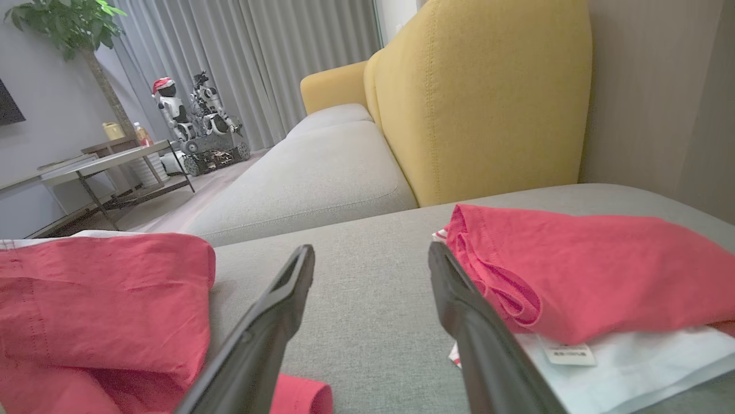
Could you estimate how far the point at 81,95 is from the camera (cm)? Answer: Approximately 256.6 centimeters.
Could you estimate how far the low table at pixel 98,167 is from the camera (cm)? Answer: Approximately 169.5 centimeters.
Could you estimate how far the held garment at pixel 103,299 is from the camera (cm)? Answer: Approximately 20.7 centimeters.
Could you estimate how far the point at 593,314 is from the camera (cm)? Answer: Approximately 17.5 centimeters.
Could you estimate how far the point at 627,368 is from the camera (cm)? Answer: Approximately 15.7 centimeters.
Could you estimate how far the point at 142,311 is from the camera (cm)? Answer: Approximately 21.6 centimeters.
